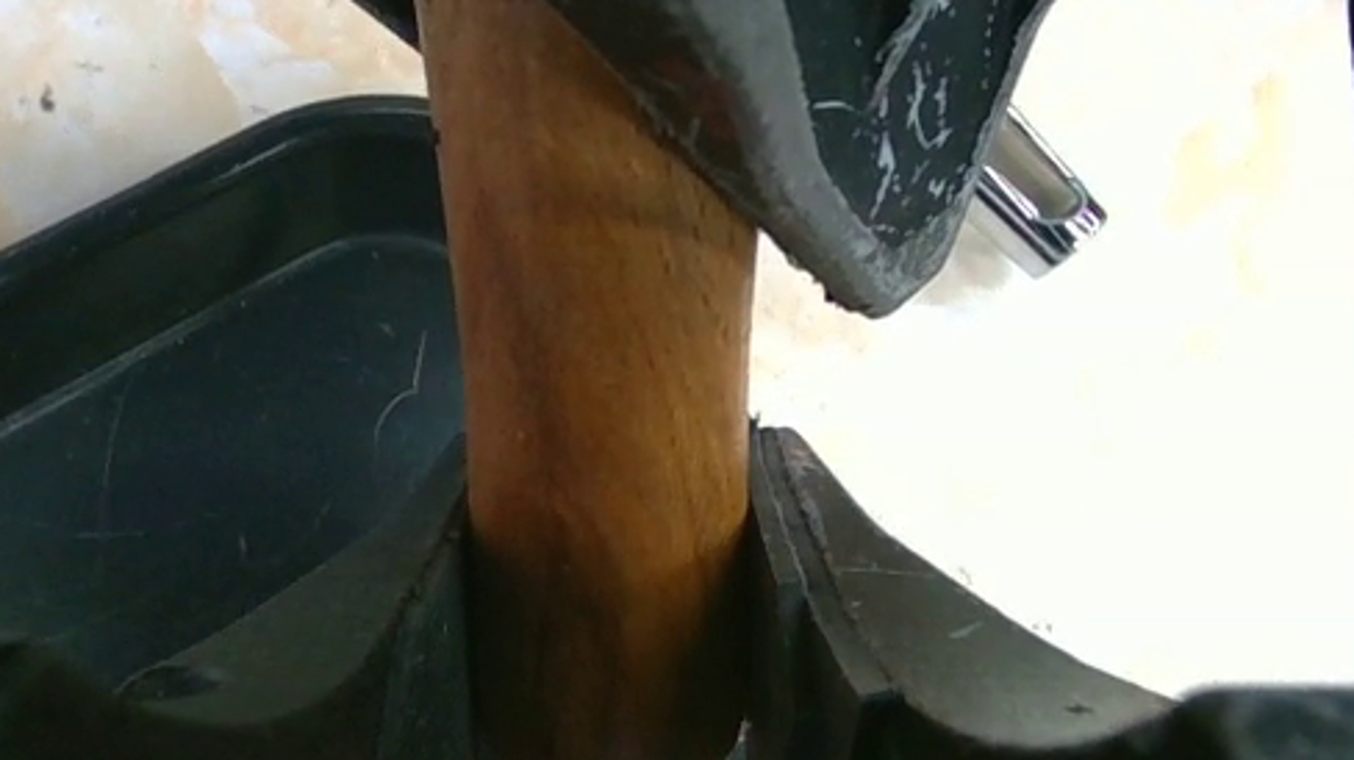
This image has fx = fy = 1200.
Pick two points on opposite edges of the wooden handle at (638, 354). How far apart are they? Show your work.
Physical span: about 2.5 cm
Edges: (463, 369), (748, 345)
Span in the image = sqrt((748 - 463)^2 + (369 - 345)^2) = 286 px
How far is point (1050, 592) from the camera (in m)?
0.22
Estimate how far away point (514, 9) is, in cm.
8.4
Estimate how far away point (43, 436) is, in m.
0.18
